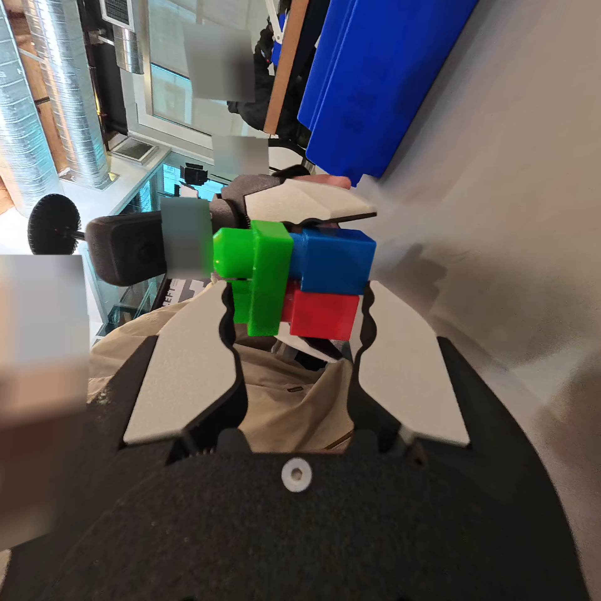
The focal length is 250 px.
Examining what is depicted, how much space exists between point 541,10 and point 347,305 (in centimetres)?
22.8

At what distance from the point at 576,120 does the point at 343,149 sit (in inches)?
7.72

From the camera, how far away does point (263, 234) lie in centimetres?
12.8

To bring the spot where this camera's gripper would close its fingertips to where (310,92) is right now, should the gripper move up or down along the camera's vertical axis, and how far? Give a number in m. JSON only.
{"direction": "up", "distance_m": 0.325}

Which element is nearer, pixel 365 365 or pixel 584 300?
pixel 365 365

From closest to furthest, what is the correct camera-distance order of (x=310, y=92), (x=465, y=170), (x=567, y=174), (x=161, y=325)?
(x=567, y=174)
(x=465, y=170)
(x=310, y=92)
(x=161, y=325)

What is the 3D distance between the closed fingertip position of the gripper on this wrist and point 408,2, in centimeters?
26.5

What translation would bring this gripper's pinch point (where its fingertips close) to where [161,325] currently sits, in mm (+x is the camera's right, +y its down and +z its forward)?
(-254, 55, 316)

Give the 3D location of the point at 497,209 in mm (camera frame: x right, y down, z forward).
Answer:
(127, -59, 162)

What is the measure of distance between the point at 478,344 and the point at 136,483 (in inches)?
6.97

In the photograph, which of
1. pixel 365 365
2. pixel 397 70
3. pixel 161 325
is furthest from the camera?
pixel 161 325

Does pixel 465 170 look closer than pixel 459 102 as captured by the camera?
Yes

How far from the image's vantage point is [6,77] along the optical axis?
76.19 inches

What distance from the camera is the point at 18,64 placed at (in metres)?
2.000

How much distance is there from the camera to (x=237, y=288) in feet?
0.462

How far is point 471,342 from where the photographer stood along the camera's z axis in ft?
0.525

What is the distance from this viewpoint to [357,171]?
0.306 meters

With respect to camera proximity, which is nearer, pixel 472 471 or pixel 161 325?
pixel 472 471

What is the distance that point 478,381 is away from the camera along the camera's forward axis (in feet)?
0.239

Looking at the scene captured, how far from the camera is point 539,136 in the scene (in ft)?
0.483

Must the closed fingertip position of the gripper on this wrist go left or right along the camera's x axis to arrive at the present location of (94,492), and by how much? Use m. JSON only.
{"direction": "left", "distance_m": 0.040}

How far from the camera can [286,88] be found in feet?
1.947

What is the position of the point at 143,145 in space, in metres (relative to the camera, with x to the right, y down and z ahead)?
(-2.641, -2.615, 4.251)

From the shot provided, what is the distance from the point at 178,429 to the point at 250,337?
45.2 cm

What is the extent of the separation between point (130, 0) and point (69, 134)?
171.2 cm

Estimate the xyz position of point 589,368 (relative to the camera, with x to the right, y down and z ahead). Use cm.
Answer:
(12.3, 2.9, 10.8)

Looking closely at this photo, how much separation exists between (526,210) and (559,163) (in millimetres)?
25
